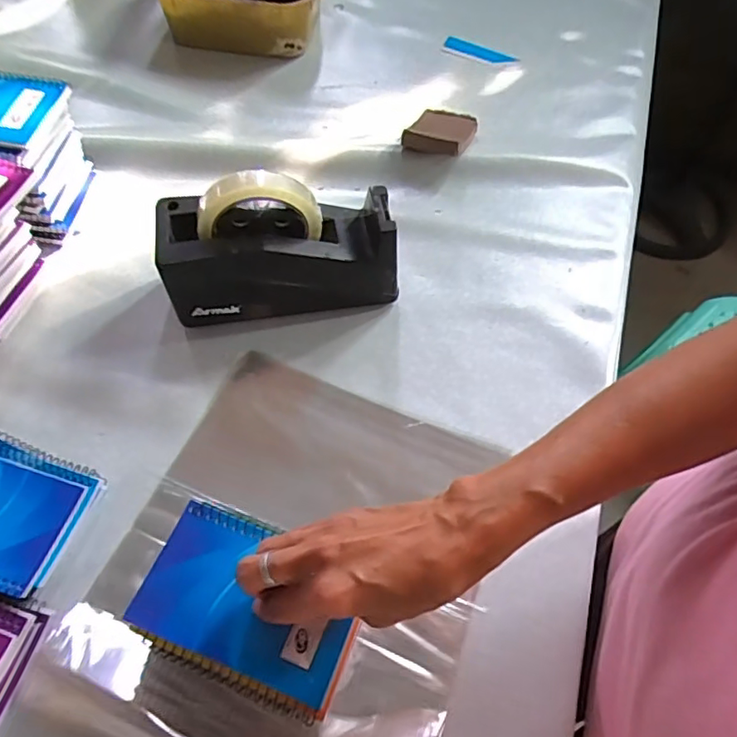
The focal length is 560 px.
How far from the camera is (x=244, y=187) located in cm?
43.0

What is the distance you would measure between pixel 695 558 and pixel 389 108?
0.592 metres

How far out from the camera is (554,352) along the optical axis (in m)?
0.525

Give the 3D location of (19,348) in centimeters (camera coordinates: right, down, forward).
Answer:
(-30.8, -1.8, 49.4)

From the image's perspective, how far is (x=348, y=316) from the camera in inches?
20.82

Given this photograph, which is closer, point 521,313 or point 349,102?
point 521,313

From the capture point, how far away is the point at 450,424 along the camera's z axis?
47.7 cm

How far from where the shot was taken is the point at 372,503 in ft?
1.477

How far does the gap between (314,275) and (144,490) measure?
0.731ft

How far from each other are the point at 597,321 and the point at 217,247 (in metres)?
0.353

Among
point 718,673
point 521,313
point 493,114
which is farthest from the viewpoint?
point 493,114

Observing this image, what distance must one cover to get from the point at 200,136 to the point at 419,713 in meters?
0.597

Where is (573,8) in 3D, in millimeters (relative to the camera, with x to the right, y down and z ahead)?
(298, -525, 818)

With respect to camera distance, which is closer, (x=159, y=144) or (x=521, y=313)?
(x=521, y=313)

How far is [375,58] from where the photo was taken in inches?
28.83

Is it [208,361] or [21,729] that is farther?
[208,361]

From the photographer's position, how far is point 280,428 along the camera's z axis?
0.470 meters

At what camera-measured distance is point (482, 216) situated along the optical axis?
602 mm

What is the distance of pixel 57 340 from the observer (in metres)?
0.502

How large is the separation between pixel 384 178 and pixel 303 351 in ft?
0.793

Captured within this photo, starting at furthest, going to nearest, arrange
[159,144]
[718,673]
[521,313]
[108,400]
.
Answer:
[159,144] > [521,313] > [108,400] > [718,673]

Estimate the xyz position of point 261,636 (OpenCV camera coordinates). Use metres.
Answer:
(-0.065, 0.163, 0.340)

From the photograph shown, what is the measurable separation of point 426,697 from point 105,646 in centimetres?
21.7
